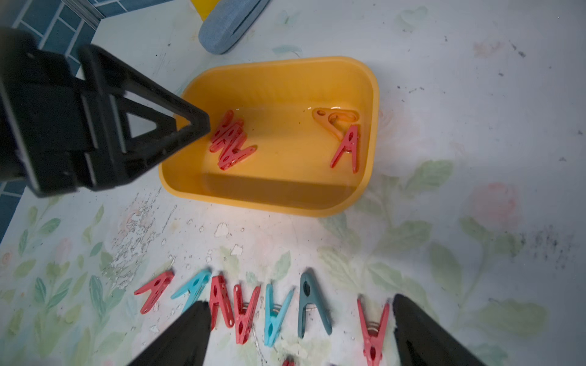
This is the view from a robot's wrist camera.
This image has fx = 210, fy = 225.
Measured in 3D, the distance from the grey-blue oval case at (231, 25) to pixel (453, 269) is 44.2 centimetres.
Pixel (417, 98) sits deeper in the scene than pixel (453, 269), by 5.6 centimetres.
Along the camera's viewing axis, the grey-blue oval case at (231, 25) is 34.3 centimetres out.
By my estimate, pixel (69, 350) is 29.1 centimetres from the camera.
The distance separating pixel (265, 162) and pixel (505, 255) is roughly 27.2 centimetres.
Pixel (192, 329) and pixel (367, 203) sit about 20.3 centimetres from each other.
